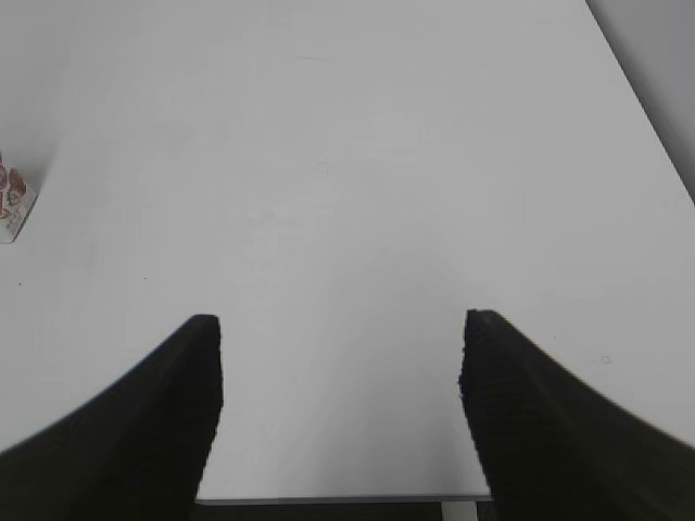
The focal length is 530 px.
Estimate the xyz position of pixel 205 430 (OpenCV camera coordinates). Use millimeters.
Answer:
(-29, 38, 108)

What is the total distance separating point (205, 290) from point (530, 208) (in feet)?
0.904

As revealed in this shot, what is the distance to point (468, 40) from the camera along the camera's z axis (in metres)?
0.599

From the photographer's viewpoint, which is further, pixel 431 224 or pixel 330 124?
pixel 330 124

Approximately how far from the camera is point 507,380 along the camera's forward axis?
0.094 metres

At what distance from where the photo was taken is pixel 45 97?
53.6cm

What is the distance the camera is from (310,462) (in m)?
0.332

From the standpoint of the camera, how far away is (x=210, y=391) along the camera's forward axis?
0.359 feet

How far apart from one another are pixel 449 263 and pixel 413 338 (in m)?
0.073

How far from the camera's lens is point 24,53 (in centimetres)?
57.9

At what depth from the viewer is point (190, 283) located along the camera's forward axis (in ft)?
1.341

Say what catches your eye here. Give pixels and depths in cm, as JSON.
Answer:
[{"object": "bottle", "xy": [12, 200], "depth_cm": 42.2}]

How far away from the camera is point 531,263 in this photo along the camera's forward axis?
42.2 centimetres

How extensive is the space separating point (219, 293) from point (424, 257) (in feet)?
0.529

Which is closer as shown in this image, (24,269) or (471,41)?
(24,269)

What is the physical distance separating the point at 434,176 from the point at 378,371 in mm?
193

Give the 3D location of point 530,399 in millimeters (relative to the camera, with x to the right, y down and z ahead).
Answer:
(28, 25, 84)

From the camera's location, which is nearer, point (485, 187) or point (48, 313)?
point (48, 313)
